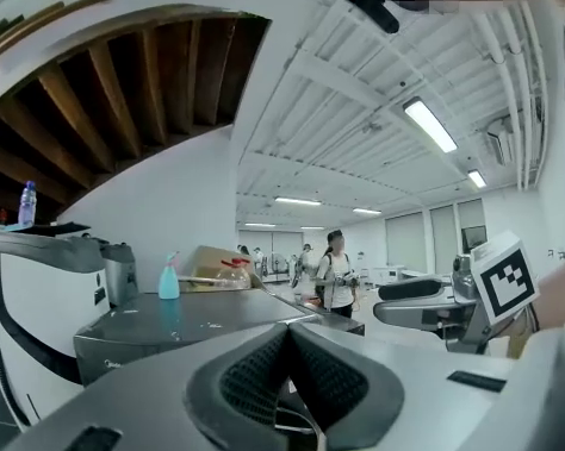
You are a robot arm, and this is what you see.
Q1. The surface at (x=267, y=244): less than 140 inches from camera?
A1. no

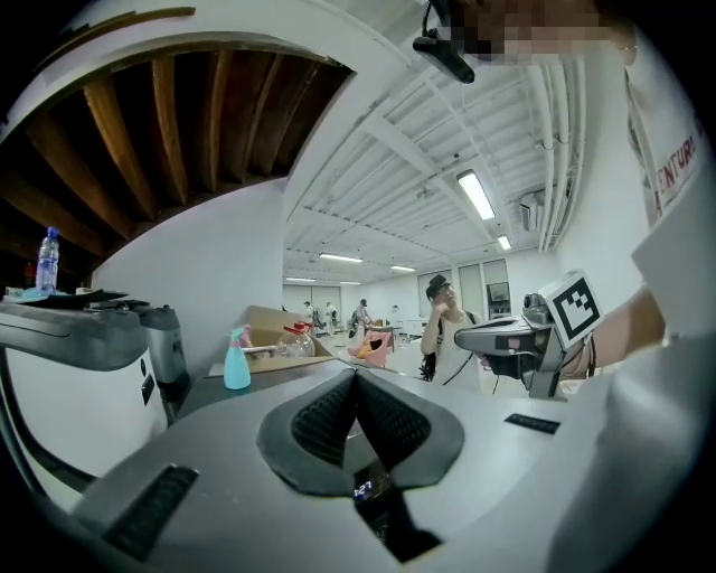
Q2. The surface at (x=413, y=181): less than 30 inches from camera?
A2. no

